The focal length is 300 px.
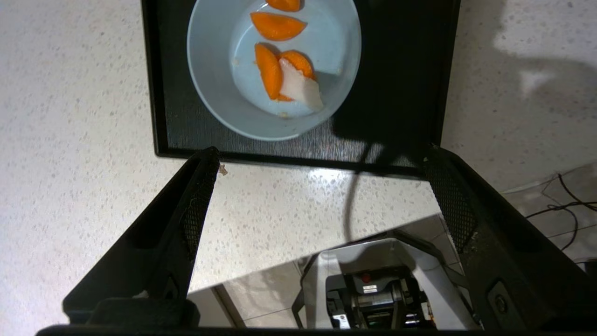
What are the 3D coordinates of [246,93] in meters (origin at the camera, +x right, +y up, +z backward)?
(-0.043, 0.061, -0.243)

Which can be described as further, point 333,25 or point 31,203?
point 31,203

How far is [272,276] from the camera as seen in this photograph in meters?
1.311

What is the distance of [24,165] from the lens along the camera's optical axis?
0.343 metres

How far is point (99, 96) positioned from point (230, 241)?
19.6 cm

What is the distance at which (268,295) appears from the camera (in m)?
1.338

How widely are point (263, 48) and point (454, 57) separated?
0.143 m

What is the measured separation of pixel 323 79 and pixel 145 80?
17.3 centimetres

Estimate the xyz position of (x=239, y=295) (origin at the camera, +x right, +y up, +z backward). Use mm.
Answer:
(-277, -581, -1376)

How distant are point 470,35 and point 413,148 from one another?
90 millimetres

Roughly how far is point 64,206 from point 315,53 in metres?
0.334

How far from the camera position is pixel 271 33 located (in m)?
0.228

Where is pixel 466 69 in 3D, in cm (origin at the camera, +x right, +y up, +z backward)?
(12.4, 7.5, -22.2)

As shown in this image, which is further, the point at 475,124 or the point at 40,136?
the point at 40,136

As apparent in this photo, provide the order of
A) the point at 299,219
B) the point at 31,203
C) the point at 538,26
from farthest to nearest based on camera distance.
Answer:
the point at 31,203, the point at 299,219, the point at 538,26

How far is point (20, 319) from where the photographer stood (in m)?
0.407

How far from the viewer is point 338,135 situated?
0.252 metres

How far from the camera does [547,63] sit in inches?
8.28

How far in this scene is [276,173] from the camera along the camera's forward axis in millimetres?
275

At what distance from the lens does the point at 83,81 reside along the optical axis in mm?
300

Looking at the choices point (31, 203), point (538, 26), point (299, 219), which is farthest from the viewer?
point (31, 203)

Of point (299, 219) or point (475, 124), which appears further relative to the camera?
point (299, 219)

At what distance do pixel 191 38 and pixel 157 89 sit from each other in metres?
0.080
